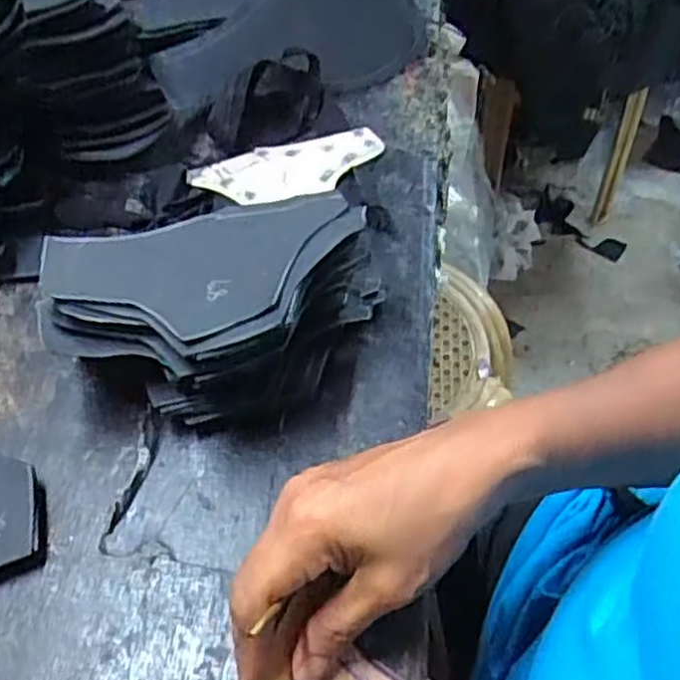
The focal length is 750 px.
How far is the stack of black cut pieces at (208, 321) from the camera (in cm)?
39.1
